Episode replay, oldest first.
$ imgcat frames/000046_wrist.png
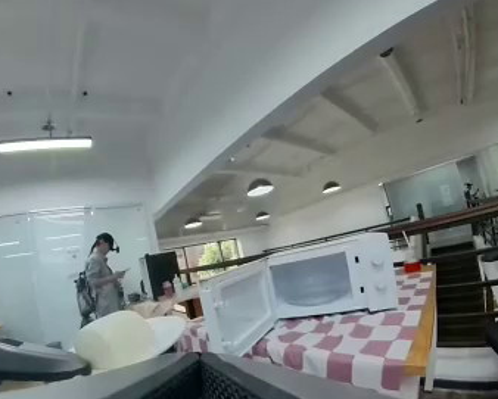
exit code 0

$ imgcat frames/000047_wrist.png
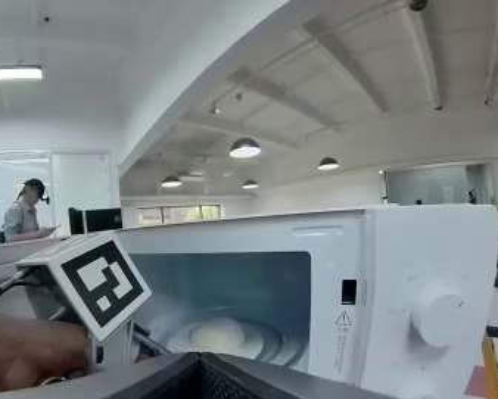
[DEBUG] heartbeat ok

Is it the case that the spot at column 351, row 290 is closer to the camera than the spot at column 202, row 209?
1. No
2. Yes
2.
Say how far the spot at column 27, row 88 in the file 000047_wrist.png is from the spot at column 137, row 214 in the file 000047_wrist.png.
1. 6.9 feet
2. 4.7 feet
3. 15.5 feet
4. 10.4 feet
4.
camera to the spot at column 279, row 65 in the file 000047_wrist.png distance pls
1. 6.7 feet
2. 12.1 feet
2.
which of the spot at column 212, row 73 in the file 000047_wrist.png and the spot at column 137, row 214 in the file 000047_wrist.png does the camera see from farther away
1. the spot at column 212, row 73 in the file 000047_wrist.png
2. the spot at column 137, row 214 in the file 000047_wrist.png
2.
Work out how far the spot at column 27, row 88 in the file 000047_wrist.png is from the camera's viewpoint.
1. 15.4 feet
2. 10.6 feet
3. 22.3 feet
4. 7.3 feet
4.
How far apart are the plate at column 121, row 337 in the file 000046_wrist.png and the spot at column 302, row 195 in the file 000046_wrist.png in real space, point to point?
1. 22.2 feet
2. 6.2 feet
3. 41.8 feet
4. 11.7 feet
1.
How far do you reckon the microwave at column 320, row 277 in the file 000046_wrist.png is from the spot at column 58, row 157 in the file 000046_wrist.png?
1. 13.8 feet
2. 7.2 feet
1.
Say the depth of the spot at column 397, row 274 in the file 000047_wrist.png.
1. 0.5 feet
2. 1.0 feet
1.
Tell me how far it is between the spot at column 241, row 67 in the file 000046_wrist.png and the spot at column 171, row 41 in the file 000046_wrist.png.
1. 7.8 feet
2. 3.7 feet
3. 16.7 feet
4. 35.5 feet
2.
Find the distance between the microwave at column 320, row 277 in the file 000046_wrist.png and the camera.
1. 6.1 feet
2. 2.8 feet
2.
